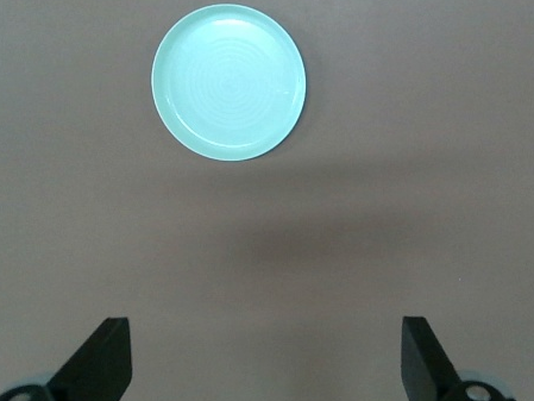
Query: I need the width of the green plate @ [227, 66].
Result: About 0.184 metres.
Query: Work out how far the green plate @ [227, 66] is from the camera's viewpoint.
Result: About 0.557 metres.
